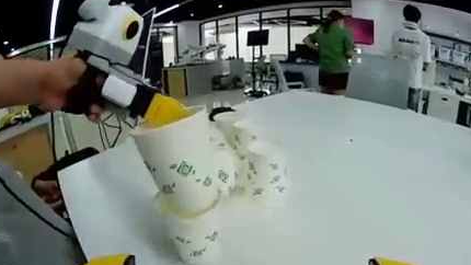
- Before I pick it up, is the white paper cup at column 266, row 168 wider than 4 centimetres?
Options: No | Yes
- Yes
